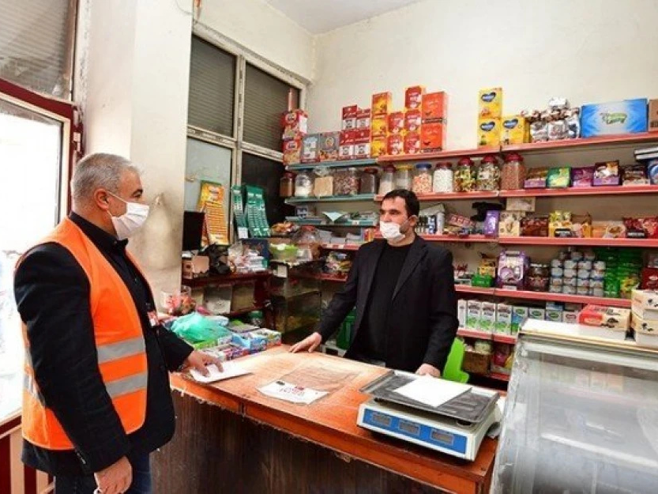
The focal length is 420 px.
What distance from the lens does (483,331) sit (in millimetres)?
3667

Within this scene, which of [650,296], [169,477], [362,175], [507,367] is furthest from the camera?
[362,175]

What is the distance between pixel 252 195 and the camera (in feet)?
14.9

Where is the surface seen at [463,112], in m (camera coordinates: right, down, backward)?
(1.34, -1.34, -4.27)

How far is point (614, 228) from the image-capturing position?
328cm

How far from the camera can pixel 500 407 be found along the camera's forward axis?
64.7 inches

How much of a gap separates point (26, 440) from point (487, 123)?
3.73 meters

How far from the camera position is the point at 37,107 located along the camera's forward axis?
258cm

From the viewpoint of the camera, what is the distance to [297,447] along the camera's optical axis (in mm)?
1662

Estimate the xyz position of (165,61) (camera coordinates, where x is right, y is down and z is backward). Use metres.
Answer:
(-1.22, -1.38, -3.13)

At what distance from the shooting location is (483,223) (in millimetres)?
3848

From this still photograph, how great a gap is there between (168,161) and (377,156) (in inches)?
78.4

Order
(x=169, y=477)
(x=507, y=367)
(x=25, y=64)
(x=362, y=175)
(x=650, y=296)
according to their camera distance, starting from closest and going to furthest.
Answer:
(x=650, y=296), (x=169, y=477), (x=25, y=64), (x=507, y=367), (x=362, y=175)

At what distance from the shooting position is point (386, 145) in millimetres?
4217

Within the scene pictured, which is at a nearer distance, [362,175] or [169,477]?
[169,477]

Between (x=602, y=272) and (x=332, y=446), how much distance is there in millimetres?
2808

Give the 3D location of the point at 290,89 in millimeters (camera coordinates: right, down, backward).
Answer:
(-477, -1926, -5178)

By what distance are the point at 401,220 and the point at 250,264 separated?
5.92 feet

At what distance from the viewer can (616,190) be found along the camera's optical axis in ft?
10.5

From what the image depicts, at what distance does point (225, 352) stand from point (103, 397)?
1.06 meters

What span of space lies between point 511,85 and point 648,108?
1.22 m

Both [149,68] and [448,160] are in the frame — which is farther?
[448,160]
